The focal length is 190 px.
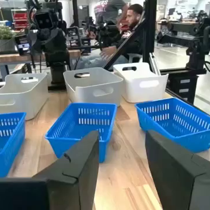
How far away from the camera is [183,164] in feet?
0.215

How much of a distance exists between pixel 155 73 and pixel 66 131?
480 millimetres

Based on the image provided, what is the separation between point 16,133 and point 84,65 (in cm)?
43.4

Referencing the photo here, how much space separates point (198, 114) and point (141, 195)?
217mm

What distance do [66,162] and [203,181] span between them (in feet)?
0.145

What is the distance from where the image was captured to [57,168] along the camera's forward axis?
6.2 cm

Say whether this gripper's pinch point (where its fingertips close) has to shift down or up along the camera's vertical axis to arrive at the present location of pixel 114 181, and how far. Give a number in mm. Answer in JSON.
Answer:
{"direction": "down", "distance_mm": 102}

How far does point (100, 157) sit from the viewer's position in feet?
1.096

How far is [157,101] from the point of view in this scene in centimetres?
45.4

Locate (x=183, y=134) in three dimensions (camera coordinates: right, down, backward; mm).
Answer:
(175, 66, -417)

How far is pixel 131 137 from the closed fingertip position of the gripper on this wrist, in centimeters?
31.1

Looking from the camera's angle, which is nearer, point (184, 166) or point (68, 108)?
point (184, 166)

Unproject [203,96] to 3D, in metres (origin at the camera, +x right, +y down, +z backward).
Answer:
(1.560, -0.133, -2.947)

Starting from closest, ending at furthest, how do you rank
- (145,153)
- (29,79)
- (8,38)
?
(145,153)
(29,79)
(8,38)

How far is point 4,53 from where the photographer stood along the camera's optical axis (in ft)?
5.599

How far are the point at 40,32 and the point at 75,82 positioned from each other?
7.85 inches

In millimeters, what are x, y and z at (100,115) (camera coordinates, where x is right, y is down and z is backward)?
(-12, 26, -449)

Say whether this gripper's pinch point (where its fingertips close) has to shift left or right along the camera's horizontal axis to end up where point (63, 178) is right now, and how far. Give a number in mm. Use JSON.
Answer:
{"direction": "left", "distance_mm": 24}

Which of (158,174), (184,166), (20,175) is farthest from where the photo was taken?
(20,175)

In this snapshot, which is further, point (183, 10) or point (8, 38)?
point (183, 10)

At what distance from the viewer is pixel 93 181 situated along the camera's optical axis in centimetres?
8.4

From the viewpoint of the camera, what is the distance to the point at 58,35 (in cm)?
55.7

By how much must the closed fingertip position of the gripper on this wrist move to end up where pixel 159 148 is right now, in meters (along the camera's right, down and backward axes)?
(0.013, 0.000, 0.024)

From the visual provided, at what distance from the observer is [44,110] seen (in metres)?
0.562

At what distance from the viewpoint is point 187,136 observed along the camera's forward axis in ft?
1.051

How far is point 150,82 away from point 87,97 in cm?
19.6
